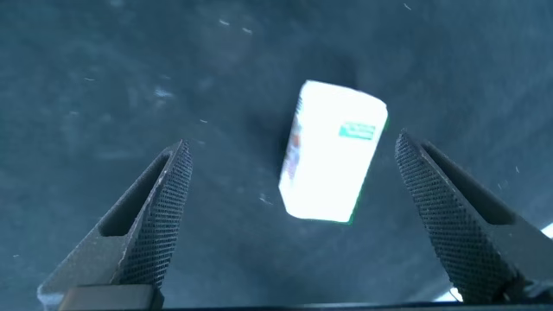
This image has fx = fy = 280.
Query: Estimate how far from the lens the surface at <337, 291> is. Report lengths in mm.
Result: 263
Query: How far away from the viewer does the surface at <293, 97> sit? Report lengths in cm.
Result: 18.2
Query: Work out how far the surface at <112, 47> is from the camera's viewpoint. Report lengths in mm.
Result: 158
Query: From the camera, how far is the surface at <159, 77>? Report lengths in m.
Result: 0.168
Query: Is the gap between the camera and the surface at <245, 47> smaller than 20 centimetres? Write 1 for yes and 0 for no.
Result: 1
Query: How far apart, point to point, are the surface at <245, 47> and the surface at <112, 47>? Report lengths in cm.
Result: 7.6
